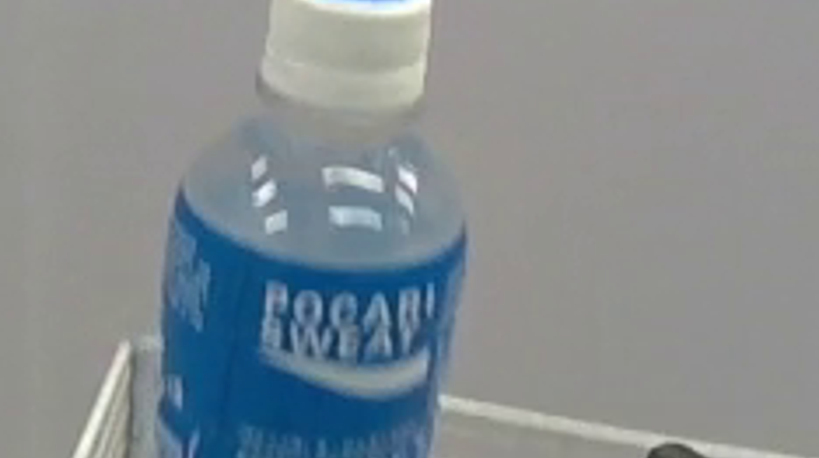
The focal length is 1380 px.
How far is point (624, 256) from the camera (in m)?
0.641
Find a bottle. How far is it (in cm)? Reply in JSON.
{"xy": [309, 281], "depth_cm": 26.0}
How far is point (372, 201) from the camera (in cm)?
26.6
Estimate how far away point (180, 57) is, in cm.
55.9
